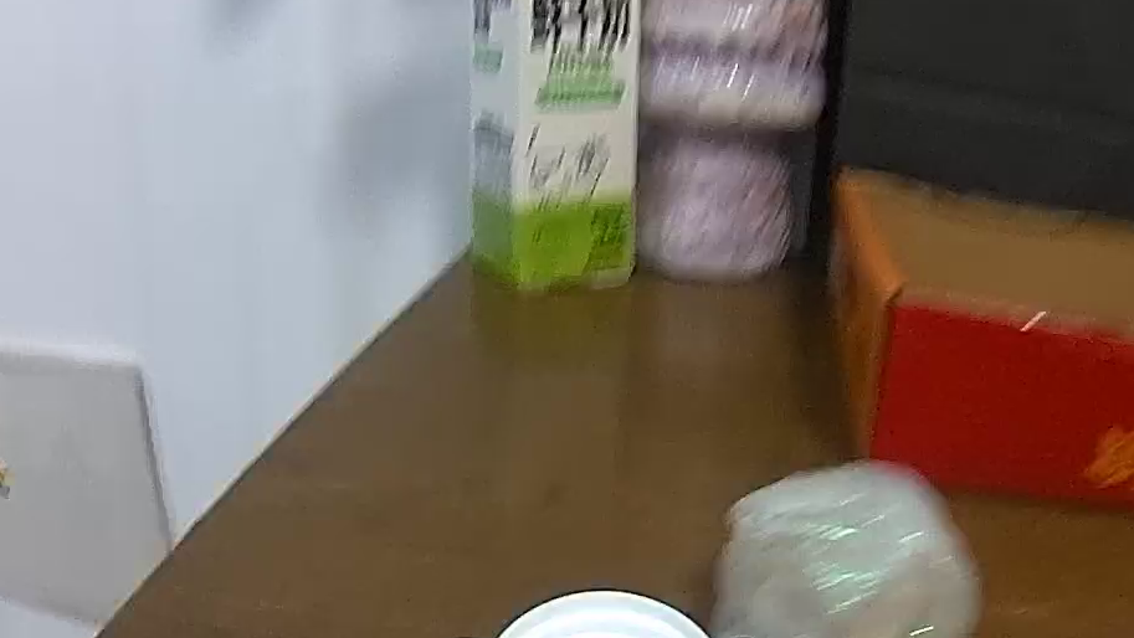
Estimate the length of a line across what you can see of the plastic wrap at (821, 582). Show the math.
True size ≈ 6.3 cm
Edges: (718, 582), (978, 582)
Apparent size = 978 - 718 = 260 px
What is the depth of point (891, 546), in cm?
19.6
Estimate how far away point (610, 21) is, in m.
0.451
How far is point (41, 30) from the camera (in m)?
0.634
